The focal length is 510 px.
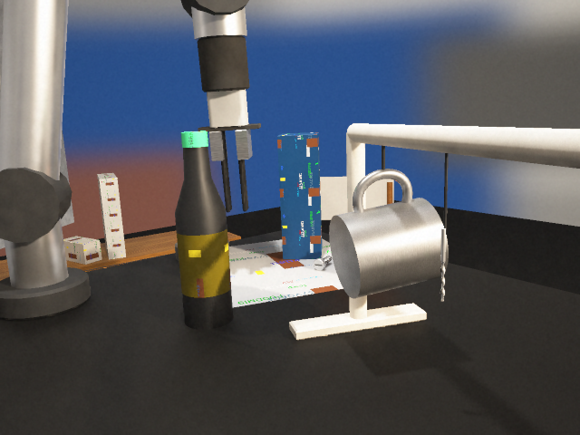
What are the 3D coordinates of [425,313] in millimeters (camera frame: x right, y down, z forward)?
(160, 113, 600)

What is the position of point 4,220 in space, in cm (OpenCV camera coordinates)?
(-35.6, 0.4, 63.5)

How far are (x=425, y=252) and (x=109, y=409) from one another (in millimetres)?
317

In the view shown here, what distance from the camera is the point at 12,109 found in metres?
0.631

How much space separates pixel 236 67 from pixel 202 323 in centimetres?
34.0

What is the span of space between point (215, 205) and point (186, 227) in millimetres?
41

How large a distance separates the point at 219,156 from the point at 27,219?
26.2 cm

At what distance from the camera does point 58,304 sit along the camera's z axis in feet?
2.188

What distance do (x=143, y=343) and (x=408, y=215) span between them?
0.326m

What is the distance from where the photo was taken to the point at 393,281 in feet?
1.568

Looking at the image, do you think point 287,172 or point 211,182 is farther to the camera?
point 287,172

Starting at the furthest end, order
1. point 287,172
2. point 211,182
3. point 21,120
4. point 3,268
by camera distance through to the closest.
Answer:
point 3,268
point 287,172
point 21,120
point 211,182

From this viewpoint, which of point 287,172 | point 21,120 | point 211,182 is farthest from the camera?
point 287,172

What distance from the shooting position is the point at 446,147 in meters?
0.366

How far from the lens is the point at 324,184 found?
2570 mm

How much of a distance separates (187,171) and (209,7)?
0.219 m

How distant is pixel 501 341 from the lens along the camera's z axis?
54.2 centimetres

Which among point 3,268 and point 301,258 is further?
point 3,268

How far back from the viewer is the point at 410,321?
23.48 inches

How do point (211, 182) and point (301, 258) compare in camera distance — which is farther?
point (301, 258)

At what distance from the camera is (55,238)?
26.97 inches

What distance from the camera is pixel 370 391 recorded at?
0.457 m

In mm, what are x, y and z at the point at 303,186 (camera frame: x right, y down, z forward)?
(22, -52, 846)
